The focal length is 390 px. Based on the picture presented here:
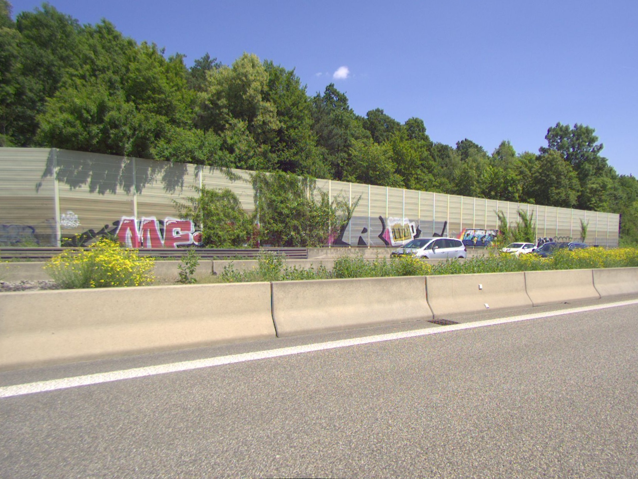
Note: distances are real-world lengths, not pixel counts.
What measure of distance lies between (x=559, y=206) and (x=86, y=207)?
173 ft

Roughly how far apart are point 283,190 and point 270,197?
118 cm

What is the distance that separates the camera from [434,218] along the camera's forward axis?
1492 inches

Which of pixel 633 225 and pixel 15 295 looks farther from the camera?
pixel 633 225

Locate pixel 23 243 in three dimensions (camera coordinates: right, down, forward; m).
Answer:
(-16.19, 0.21, 20.97)

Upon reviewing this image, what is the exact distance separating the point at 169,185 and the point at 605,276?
73.2 feet

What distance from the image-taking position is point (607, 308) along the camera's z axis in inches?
371

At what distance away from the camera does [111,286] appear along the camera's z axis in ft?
17.6

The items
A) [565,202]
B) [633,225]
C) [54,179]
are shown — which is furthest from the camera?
[633,225]

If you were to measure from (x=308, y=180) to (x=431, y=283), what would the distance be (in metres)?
22.2

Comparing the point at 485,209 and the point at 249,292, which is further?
the point at 485,209

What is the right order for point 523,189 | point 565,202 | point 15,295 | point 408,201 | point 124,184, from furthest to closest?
point 523,189 → point 565,202 → point 408,201 → point 124,184 → point 15,295

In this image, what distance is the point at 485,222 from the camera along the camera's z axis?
1666 inches

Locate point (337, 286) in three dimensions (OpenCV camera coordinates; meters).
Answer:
(0.33, 0.80, 6.94)

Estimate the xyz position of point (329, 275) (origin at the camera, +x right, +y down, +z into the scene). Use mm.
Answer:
(194, 694, 7835)

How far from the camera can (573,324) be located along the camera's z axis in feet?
24.7

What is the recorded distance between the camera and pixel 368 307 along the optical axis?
7.21m

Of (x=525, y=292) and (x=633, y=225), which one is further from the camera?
(x=633, y=225)

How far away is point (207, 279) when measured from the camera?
645cm

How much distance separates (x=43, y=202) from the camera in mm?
21314

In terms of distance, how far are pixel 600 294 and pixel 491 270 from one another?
3974mm

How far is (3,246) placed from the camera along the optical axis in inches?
723

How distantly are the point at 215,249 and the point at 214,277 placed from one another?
18.0m
